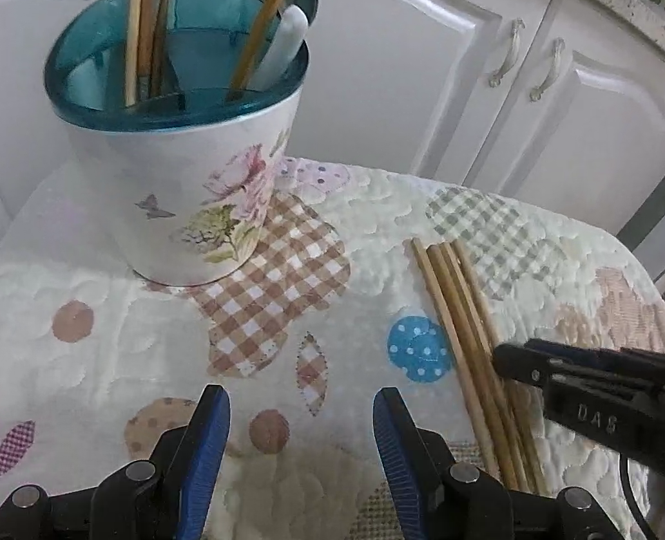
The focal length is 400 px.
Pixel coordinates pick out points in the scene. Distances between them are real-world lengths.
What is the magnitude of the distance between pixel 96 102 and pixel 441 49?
42.4 centimetres

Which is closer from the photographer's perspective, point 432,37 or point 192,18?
point 192,18

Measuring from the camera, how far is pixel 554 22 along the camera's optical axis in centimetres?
38.8

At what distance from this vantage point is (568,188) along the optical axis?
63.2 cm

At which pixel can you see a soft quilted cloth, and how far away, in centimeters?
(98, 295), 19.8 centimeters

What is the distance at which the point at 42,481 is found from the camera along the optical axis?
0.128m

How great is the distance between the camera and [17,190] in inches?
21.21

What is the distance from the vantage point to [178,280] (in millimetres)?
209

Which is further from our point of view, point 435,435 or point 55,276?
point 55,276

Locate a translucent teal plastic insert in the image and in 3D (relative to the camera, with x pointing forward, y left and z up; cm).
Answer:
(91, 44), at (15.2, 11.9, 12.0)

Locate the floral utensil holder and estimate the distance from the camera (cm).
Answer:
(189, 192), 15.2 cm

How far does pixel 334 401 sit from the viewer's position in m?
0.190

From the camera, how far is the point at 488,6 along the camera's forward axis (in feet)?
1.257

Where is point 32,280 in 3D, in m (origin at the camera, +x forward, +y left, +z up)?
(0.193, 0.183, -0.002)

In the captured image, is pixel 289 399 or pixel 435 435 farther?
pixel 289 399

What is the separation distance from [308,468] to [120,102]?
0.210 m

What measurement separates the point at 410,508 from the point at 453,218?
252 millimetres

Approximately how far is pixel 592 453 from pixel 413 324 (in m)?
0.153

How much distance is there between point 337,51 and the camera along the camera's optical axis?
0.439 meters

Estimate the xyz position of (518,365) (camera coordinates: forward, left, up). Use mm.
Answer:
(195, -102, -50)
